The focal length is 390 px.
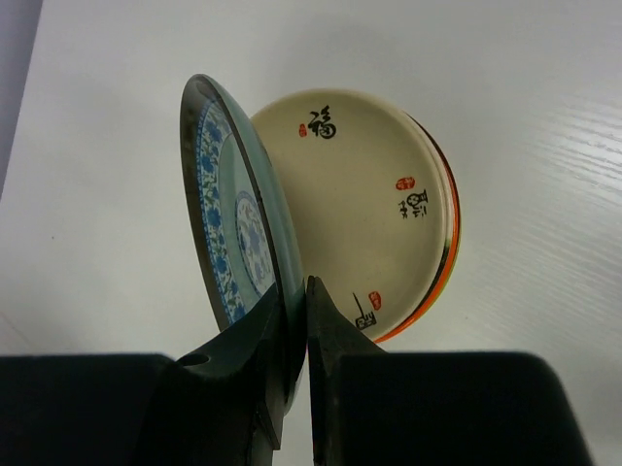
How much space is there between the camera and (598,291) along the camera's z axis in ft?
0.674

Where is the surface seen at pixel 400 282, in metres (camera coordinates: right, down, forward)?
(0.048, 0.025, 0.210)

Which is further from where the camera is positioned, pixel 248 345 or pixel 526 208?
pixel 526 208

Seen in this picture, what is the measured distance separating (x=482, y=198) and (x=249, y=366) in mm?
202

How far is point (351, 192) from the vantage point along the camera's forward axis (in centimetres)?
22.5

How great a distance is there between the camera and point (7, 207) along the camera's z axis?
0.452 metres

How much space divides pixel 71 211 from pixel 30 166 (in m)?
0.088

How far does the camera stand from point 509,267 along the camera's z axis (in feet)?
0.733

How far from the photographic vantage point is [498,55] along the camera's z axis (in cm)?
22.1

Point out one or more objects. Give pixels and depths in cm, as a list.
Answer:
- patterned teal-blue plate (225, 199): 21.4 cm

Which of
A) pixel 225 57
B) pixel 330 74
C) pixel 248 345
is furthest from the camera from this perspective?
pixel 225 57

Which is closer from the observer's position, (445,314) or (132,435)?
(132,435)

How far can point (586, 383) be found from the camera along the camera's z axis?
0.686 ft

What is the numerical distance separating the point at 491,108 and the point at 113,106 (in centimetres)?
33.2

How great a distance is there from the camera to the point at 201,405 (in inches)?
1.57

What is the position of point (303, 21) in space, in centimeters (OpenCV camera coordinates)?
(-0.7, -15.4, 27.4)

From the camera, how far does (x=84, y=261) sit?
1.292 ft

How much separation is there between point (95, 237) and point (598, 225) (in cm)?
41.3
